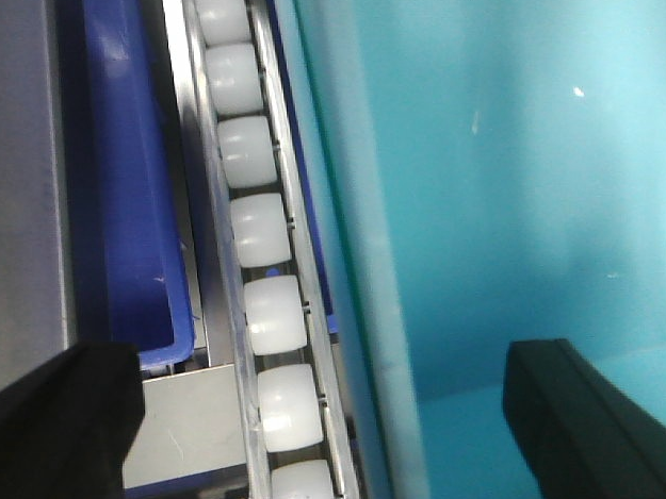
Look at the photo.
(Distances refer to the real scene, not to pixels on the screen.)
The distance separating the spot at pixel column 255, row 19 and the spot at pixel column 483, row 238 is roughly 0.146 m.
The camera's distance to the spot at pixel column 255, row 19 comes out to 0.245 m.
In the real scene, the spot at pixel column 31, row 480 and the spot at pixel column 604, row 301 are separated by 0.211 m, point to point.
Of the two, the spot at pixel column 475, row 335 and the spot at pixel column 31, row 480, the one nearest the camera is the spot at pixel column 31, row 480.
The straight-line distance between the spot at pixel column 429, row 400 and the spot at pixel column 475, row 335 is 0.034 m.
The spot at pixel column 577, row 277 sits 0.217 m from the camera.
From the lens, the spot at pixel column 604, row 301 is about 0.220 m away.
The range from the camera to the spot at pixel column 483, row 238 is 0.218 m.
